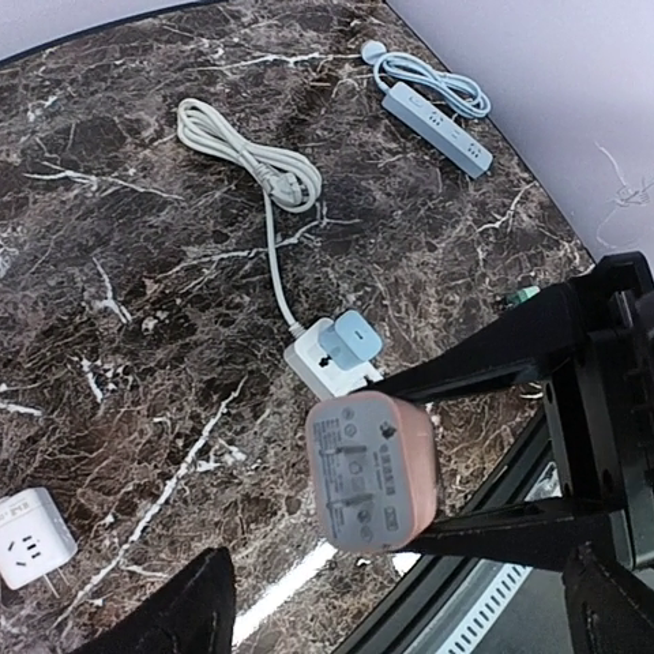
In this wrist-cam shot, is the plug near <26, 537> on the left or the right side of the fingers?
left
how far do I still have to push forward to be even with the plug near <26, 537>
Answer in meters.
about 0.084 m
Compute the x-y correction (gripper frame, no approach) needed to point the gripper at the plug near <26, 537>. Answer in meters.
left by 0.251 m, down by 0.133 m
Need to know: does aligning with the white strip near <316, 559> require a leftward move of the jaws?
yes
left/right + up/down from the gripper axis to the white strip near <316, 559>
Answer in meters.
left by 0.073 m, down by 0.252 m
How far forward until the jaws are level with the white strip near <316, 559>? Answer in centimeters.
about 19.8 cm
